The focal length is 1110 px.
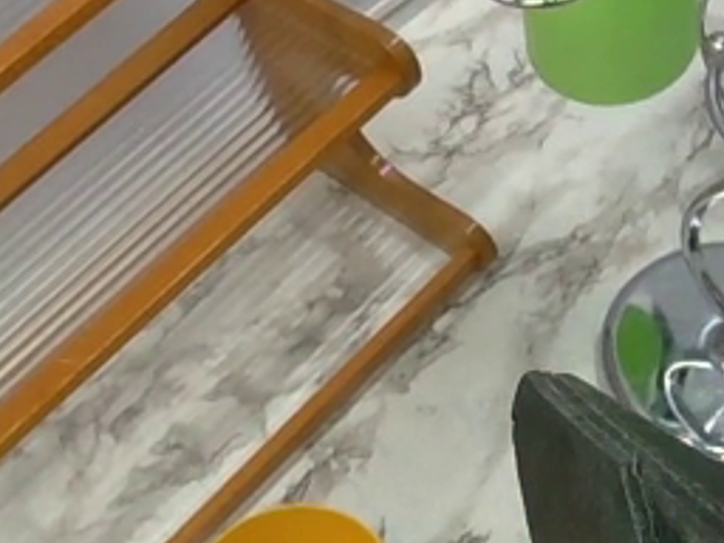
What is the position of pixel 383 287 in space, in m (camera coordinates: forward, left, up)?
(0.709, -0.012, -0.010)

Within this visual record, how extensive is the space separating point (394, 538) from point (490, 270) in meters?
0.182

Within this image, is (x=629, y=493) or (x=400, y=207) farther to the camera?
(x=400, y=207)

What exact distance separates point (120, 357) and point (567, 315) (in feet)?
0.926

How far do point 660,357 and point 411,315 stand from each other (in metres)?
0.141

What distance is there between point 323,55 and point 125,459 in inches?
10.65

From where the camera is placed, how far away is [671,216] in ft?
2.313

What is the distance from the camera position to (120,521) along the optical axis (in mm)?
647

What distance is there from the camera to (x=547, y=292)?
2.260 feet

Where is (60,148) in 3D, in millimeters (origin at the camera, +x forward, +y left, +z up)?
(612, 170, 69)

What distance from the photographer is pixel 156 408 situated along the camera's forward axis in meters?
0.686

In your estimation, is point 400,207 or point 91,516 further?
point 400,207

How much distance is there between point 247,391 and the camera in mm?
682

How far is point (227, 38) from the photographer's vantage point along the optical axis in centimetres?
69.0

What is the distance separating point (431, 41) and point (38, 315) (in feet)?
1.147

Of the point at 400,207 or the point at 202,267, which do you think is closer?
the point at 202,267

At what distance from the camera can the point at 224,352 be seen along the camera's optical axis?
0.701 metres

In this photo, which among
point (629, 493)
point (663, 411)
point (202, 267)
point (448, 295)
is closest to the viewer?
point (629, 493)

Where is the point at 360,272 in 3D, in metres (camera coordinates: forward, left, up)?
(0.718, 0.002, -0.001)

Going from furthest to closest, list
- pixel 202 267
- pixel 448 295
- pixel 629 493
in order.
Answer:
pixel 448 295 > pixel 202 267 > pixel 629 493

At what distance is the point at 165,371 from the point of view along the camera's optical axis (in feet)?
2.294

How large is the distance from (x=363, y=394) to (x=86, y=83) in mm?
249

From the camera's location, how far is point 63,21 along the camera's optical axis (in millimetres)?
459
